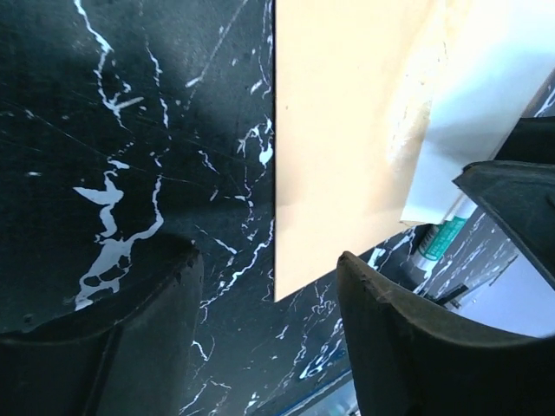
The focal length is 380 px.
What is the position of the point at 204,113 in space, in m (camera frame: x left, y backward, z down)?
(0.022, -0.110, -0.028)

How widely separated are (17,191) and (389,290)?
0.10m

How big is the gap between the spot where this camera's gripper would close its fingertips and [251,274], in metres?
0.04

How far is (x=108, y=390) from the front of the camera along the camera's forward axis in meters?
0.07

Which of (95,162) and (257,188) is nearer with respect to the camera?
(95,162)

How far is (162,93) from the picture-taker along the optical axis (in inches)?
3.88

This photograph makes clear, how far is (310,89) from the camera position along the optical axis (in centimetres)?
12.7

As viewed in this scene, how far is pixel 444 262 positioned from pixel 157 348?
0.39 metres

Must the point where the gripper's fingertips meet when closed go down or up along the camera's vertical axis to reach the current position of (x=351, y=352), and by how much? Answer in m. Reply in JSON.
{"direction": "down", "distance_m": 0.027}

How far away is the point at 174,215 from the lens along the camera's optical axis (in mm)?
129

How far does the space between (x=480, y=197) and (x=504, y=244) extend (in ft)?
1.61

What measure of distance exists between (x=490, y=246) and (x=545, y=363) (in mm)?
557

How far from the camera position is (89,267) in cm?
12.1

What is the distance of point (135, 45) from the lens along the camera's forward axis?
3.44 inches

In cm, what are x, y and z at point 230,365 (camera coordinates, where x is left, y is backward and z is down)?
(3.1, -24.3, 10.3)

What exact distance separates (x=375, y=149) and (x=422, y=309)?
103 millimetres

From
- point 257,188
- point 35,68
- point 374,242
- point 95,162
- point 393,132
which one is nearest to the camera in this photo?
point 35,68

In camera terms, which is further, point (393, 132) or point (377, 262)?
point (377, 262)

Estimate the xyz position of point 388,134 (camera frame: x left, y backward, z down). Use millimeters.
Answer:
(-51, -173, -34)

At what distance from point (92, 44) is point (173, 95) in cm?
2.4

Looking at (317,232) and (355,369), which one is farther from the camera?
(317,232)

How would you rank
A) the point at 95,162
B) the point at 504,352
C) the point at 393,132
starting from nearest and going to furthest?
the point at 504,352 → the point at 95,162 → the point at 393,132

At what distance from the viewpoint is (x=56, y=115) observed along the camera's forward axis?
0.284 ft

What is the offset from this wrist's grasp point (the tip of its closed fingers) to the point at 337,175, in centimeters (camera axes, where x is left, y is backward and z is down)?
(-3.1, -2.1, -3.4)

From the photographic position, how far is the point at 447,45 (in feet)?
0.51

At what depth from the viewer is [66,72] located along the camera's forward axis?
82mm

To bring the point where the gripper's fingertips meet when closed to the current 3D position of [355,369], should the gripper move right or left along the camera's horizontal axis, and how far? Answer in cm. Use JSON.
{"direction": "right", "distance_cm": 2.8}
